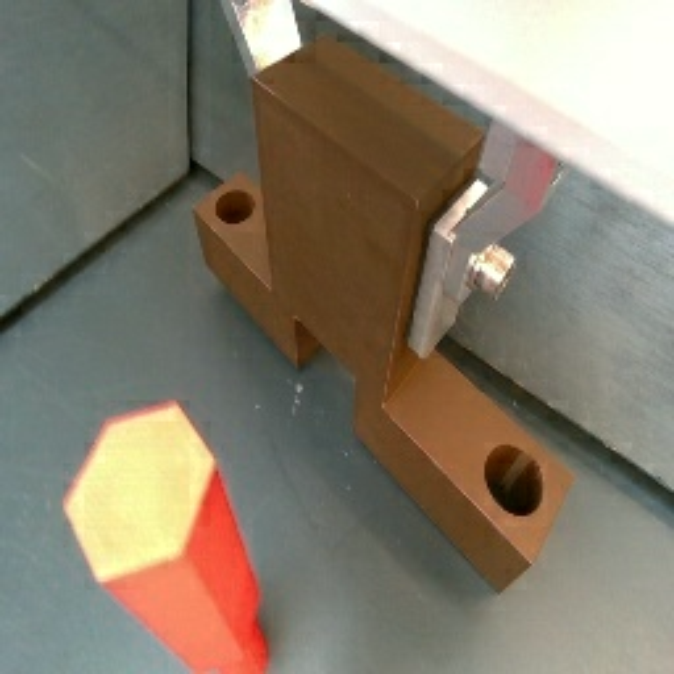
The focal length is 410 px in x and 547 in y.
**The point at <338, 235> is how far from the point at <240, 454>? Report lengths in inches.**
3.4 inches

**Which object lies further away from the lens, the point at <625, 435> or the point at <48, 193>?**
the point at <48, 193>

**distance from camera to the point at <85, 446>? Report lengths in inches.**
7.1 inches

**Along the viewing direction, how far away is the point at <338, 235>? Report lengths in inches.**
5.2 inches

